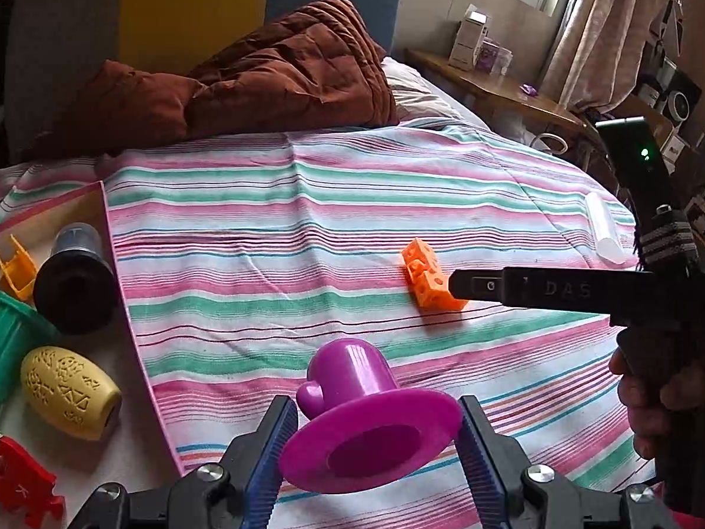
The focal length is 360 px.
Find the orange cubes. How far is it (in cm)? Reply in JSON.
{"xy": [429, 280], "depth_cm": 26.7}
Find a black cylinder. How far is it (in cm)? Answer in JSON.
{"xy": [73, 289], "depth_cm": 16.0}
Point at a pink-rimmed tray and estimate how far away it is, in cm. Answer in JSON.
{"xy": [135, 405], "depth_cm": 16.1}
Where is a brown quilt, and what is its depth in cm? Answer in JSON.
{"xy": [276, 77], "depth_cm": 37.7}
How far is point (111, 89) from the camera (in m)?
0.262
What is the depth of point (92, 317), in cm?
17.3
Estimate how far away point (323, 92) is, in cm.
43.3
